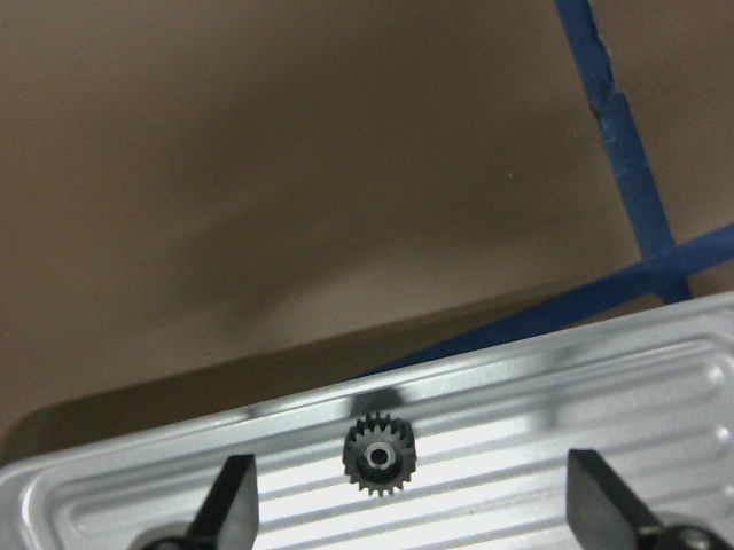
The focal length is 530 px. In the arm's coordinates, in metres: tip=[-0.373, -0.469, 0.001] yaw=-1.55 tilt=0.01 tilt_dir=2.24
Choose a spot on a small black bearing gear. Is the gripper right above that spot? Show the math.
Small black bearing gear: at (379, 457)
Where the gripper would land: (408, 466)
Offset right in the picture: about -0.009 m
Offset up in the picture: about 0.006 m
Picture right, in the arm's axes = (cos(yaw), sin(yaw)) = (cos(-1.55), sin(-1.55)) = (0.021, -1.000)
Picture up, in the arm's axes = (-sin(yaw), cos(yaw)) = (1.000, 0.021)
Move = offset right * picture right + offset up * picture up = -0.009 * (0.021, -1.000) + 0.006 * (1.000, 0.021) = (0.006, 0.009) m
Target = tip + move = (-0.373, -0.469) + (0.006, 0.009) = (-0.367, -0.460) m
Length of the move = sqrt(0.006^2 + 0.009^2) = 0.011 m
Lined up (within 0.02 m)? 0.011 < 0.02, so yes
